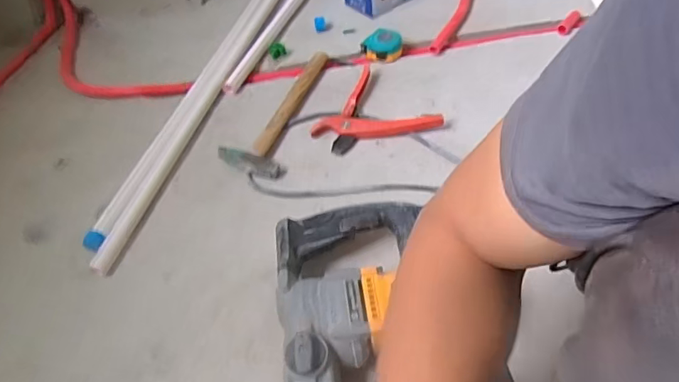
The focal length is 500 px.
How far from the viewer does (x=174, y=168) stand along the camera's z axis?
82.6 cm

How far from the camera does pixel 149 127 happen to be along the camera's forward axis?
3.026ft

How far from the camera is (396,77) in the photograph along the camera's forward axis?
3.007 ft

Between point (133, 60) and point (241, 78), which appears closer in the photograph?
point (241, 78)

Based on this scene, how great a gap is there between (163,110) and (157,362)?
505mm

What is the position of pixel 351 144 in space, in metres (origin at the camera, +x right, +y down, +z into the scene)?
(0.019, -0.076, 0.820)

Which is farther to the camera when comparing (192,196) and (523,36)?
(523,36)

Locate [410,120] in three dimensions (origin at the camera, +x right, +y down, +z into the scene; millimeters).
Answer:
(115, -113, 808)

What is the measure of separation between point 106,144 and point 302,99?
1.175 ft

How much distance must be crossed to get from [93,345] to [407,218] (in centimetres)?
42.7

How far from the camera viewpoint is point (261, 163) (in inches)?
30.90

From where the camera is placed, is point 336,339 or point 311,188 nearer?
point 336,339

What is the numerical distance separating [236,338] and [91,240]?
0.879ft

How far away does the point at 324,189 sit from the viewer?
767mm

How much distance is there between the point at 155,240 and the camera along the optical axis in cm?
73.1

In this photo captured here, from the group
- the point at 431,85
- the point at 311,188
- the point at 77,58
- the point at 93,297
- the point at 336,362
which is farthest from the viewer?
the point at 77,58

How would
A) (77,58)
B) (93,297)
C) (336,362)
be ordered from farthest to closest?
(77,58) → (93,297) → (336,362)

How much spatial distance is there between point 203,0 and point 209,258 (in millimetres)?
744

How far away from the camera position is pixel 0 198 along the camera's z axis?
817mm

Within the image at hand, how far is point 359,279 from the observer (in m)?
0.562

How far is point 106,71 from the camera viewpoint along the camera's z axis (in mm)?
1063

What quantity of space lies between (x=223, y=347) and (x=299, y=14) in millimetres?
747

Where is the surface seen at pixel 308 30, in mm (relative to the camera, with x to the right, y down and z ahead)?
(-66, -340, 1056)
